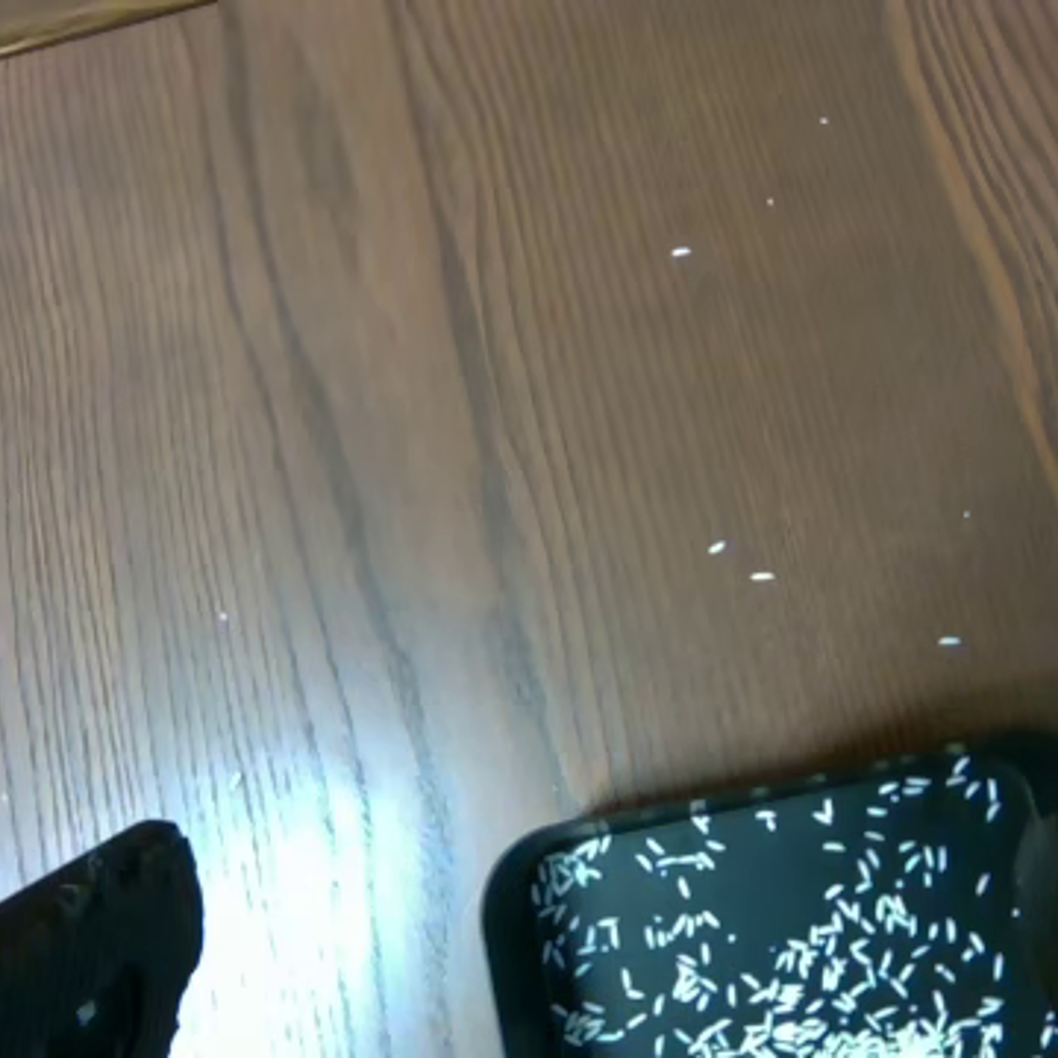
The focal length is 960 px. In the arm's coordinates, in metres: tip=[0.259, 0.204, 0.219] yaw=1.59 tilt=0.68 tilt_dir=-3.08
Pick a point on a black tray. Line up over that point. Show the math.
Black tray: at (780, 871)
Spot straight below the gripper: (615, 780)
Gap right in the picture ≈ 0.054 m
Gap up in the picture ≈ -0.028 m
Picture right, in the arm's axes = (cos(yaw), sin(yaw)) = (cos(1.59), sin(1.59)) = (-0.019, 1.000)
Picture up, in the arm's axes = (-sin(yaw), cos(yaw)) = (-1.000, -0.019)
Move = gap right × picture right + gap up × picture up = 0.054 × (-0.019, 1.000) + (-0.028) × (-1.000, -0.019) = (0.027, 0.055) m
Goal = tip + move = (0.259, 0.204) + (0.027, 0.055) = (0.286, 0.259) m
Distance to move = √(0.027² + 0.055²) = 0.061 m
Lined up before the move (within 0.02 m)? 0.061 ≥ 0.02, so no
